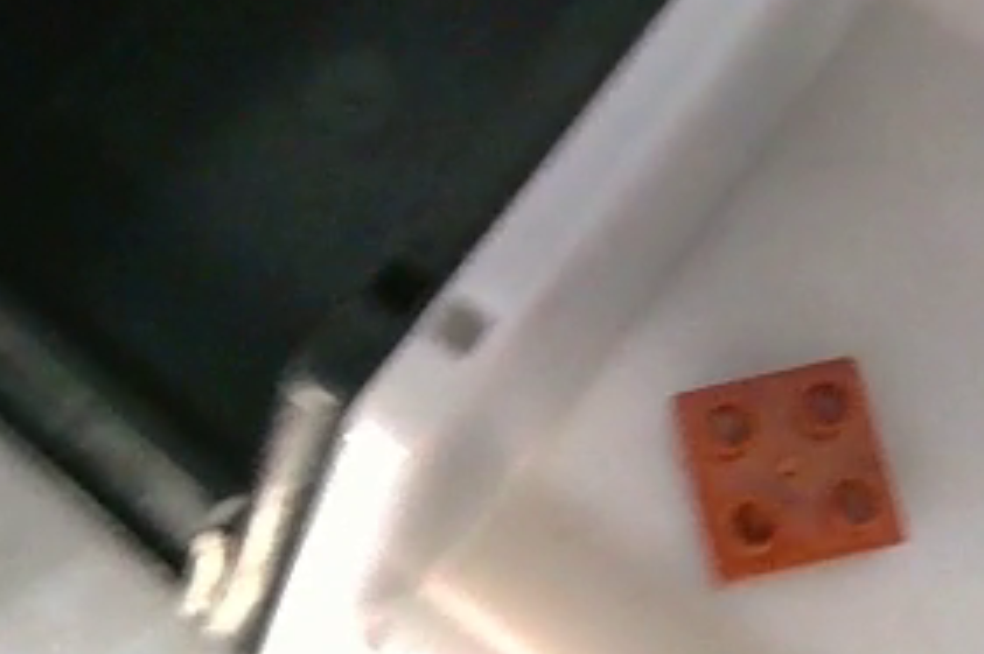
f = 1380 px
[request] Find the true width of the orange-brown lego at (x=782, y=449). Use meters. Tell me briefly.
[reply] Around 0.031 m across.
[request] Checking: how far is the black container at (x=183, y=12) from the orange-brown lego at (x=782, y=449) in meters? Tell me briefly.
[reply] They're about 0.147 m apart.
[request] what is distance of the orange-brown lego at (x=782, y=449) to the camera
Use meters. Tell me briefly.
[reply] 0.224 m from the camera.
